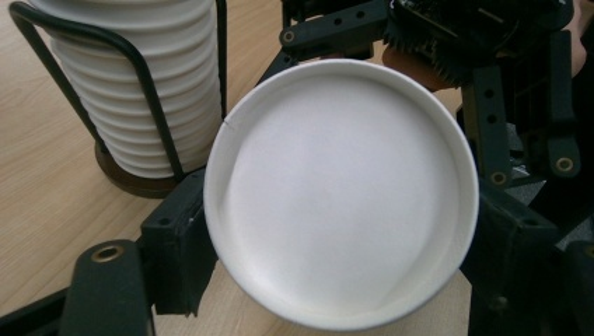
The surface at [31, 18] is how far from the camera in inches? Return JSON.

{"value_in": 5.4}

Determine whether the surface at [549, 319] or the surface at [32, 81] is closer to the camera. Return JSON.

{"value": "surface at [549, 319]"}

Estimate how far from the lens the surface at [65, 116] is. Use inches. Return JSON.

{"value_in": 10.3}

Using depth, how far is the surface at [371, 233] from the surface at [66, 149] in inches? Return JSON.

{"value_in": 10.5}

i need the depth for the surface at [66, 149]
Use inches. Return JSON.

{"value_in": 9.5}

